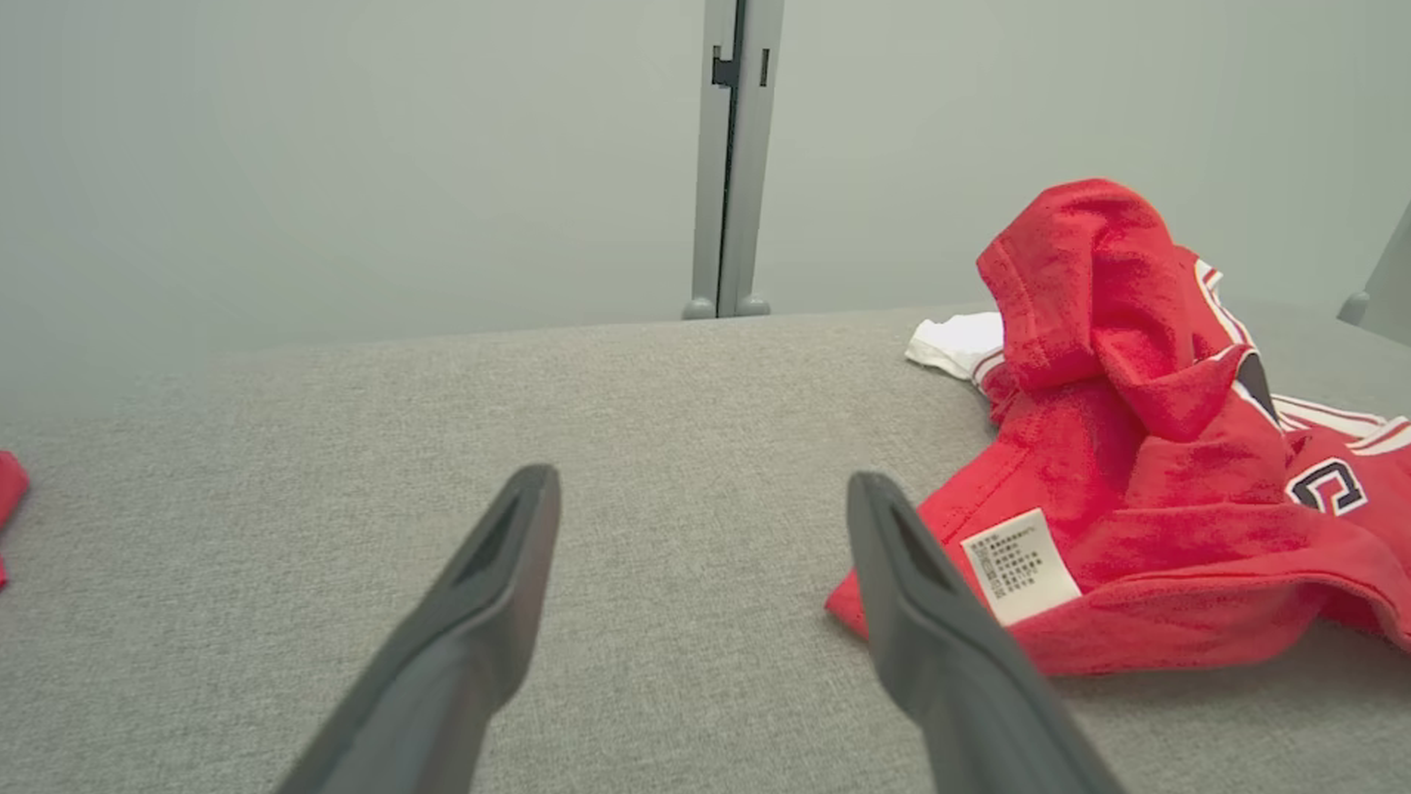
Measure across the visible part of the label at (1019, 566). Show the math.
Actual size ≈ 2.9 cm
Opposite edges: (999, 524), (1040, 611)
Size in pixels = sqrt((1040 - 999)^2 + (611 - 524)^2) = 96 px
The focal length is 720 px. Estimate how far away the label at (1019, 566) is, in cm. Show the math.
Depth = focal length * actual size / size in pixels = 720 * 2.9 / 96 = 21.8 cm
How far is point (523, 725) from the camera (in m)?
0.210
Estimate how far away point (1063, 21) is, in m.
0.762
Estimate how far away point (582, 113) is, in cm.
70.4
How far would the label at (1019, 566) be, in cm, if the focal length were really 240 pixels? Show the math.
Depth = focal length * actual size / size in pixels = 240 * 2.9 / 96 = 7.2 cm
